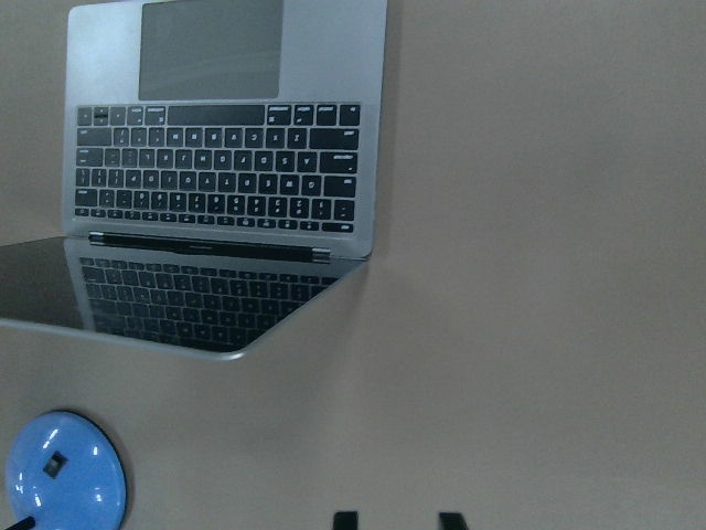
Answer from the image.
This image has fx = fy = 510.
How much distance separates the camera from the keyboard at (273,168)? approx. 41.7 cm
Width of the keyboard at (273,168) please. approx. 10.2 cm
